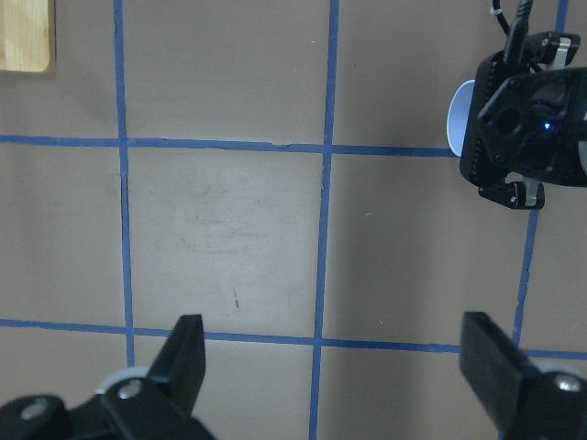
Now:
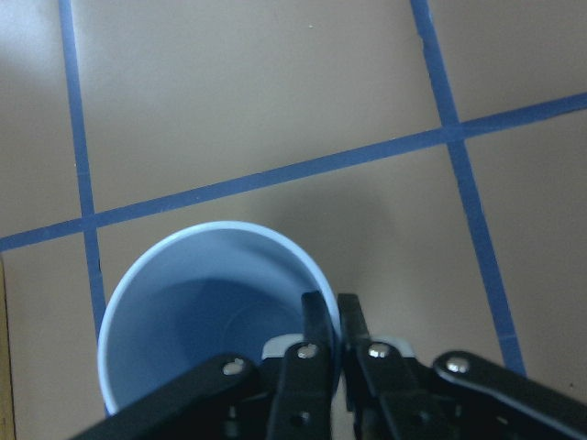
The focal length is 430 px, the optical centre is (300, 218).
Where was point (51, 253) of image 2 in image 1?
out of view
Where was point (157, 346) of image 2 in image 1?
out of view
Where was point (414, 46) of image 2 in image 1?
out of view
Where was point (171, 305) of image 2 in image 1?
out of view
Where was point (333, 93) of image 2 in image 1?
out of view
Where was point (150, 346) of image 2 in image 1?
out of view
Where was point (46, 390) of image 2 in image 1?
[78, 18]
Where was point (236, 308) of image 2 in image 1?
out of view
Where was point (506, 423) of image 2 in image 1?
on the gripper
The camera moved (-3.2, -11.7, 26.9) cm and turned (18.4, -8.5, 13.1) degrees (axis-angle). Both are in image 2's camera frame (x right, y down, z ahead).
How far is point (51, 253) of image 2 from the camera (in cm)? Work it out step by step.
In image 1: out of view, so can't triangulate
Estimated depth ≈ 28.7 cm
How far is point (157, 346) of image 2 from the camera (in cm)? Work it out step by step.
In image 1: out of view, so can't triangulate
Estimated depth ≈ 18.3 cm
